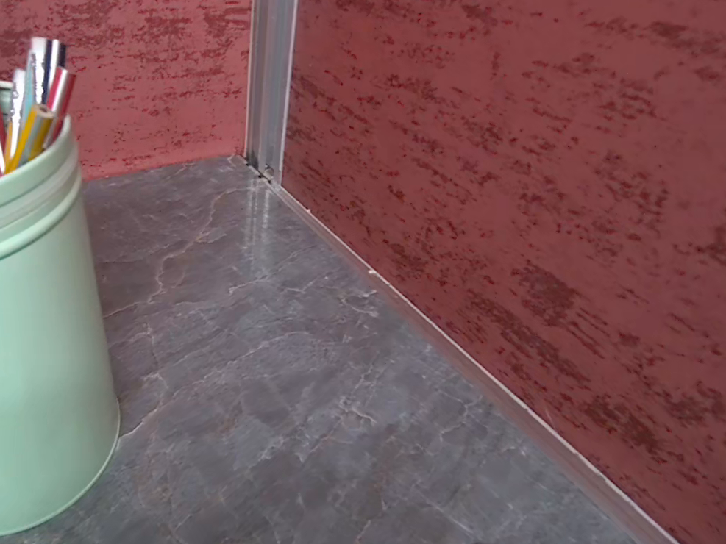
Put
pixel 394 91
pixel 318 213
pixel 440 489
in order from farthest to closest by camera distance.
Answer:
1. pixel 318 213
2. pixel 394 91
3. pixel 440 489

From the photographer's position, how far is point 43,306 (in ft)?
0.484

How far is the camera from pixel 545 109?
0.337m

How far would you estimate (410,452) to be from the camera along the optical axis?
27.7cm

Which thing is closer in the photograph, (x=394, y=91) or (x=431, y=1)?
(x=431, y=1)

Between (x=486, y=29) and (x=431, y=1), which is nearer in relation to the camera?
(x=486, y=29)

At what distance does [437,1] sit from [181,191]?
24.5cm

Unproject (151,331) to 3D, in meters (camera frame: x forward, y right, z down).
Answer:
(0.296, -0.136, 0.036)

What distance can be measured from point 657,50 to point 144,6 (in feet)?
1.244

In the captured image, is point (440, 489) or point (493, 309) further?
point (493, 309)

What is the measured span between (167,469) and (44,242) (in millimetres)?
136

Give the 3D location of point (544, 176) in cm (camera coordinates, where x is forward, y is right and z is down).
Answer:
(34.5, 10.3, -5.3)

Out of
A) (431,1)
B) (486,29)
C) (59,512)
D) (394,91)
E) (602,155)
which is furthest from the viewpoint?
(394,91)

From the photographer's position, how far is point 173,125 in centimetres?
49.5

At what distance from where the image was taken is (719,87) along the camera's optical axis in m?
0.277

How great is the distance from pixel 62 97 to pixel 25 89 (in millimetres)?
28

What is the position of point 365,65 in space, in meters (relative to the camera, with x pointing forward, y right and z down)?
(0.438, -0.003, -0.161)

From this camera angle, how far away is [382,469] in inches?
10.39

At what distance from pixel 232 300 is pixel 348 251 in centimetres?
19.1

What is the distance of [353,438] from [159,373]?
11.7 centimetres

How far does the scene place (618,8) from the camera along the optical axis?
298 mm

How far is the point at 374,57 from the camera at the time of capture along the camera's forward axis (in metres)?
0.429

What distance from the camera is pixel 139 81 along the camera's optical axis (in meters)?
0.451
